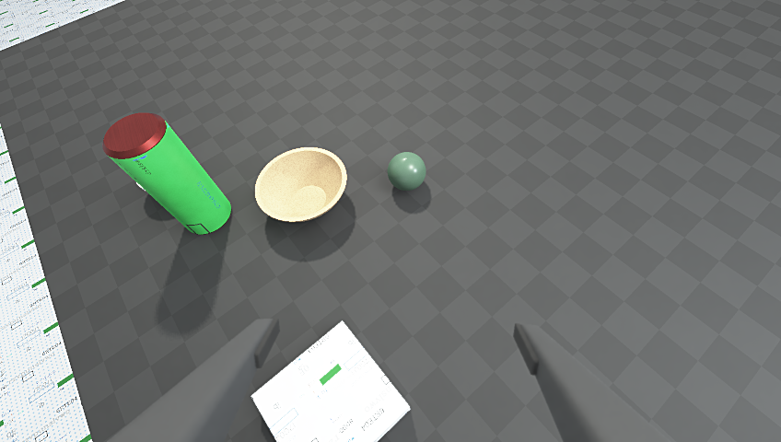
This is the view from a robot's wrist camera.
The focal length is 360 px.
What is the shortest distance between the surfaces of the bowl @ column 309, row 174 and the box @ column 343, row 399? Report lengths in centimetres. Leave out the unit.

11

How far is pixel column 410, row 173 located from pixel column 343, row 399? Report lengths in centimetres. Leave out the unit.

22

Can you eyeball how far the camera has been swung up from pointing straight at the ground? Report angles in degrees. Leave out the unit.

32

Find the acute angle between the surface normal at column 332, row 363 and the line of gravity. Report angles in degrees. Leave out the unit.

0

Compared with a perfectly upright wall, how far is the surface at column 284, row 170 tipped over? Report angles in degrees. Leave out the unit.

36

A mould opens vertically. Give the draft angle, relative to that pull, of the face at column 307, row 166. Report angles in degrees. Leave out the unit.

38

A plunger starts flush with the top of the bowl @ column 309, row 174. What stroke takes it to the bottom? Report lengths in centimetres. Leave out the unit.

3

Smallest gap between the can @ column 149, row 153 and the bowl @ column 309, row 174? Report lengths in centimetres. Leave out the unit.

4

